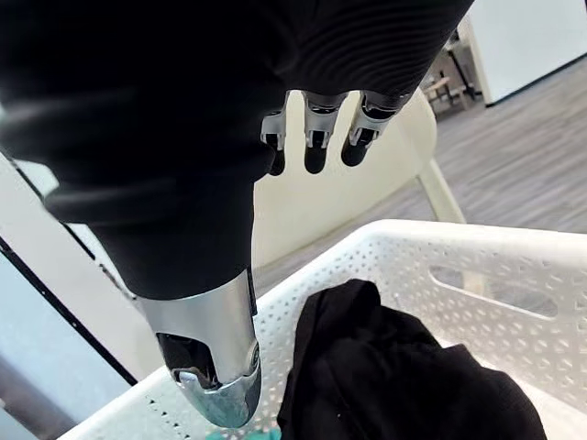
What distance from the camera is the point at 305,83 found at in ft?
0.281

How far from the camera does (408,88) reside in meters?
0.098

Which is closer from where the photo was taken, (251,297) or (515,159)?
(251,297)

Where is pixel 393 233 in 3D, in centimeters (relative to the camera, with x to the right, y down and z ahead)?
(9.2, 0.3, 24.0)

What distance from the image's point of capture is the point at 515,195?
120.9 cm

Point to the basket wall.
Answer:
(514,266)

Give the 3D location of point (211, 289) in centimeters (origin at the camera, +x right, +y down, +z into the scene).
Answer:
(-1.8, 1.4, 6.5)

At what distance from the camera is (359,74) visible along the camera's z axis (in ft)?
0.281

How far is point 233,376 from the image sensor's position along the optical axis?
0.082 meters

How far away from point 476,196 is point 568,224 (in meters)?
0.500

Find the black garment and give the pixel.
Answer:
[393, 367]

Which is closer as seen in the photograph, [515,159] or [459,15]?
[459,15]

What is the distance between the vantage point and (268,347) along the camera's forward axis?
0.807ft

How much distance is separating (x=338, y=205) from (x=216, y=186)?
0.982ft

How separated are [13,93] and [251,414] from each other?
105 mm

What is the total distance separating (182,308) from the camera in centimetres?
6.6

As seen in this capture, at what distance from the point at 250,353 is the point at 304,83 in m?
0.084

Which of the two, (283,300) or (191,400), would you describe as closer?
(191,400)

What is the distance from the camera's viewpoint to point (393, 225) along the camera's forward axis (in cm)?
24.3
